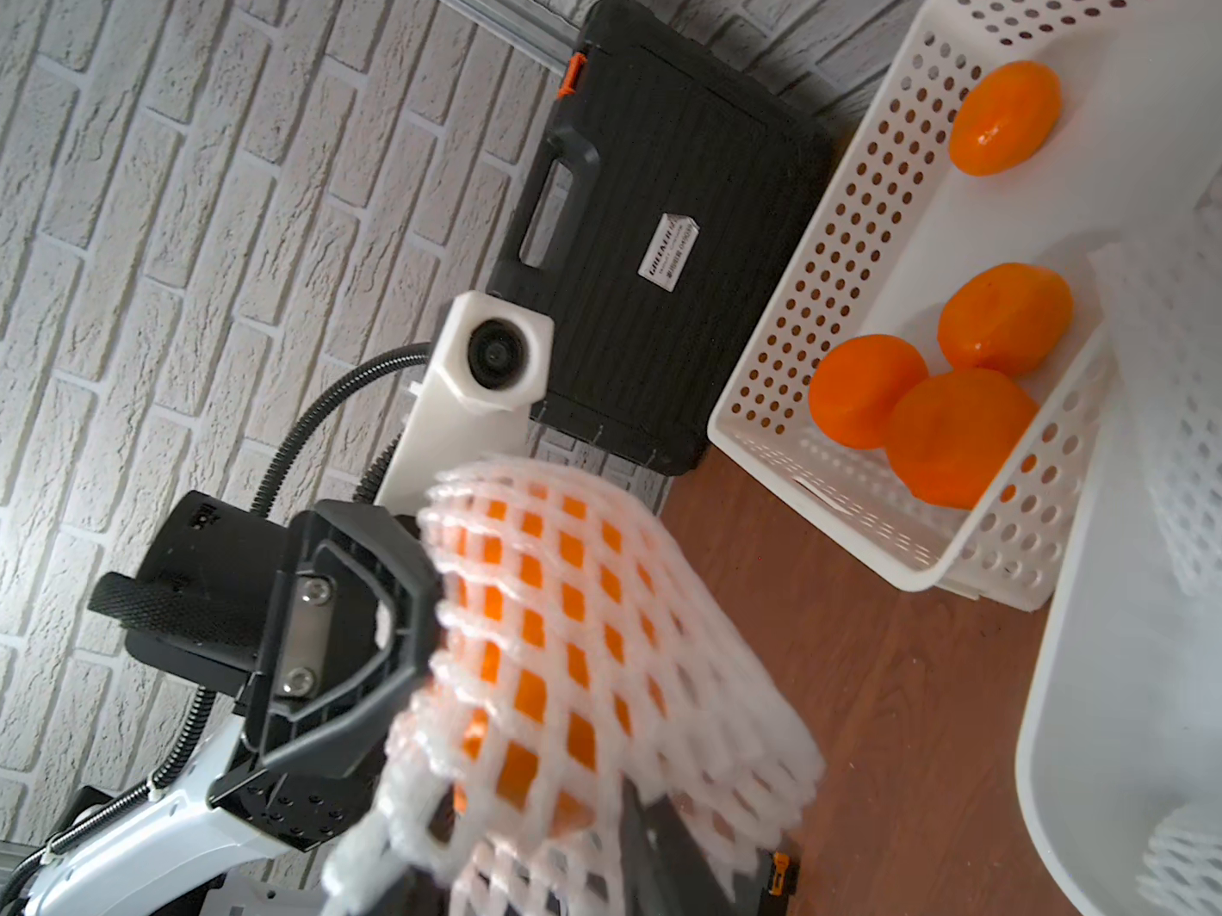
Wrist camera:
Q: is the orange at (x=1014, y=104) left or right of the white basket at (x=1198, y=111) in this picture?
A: left
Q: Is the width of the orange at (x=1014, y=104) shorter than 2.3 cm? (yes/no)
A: no
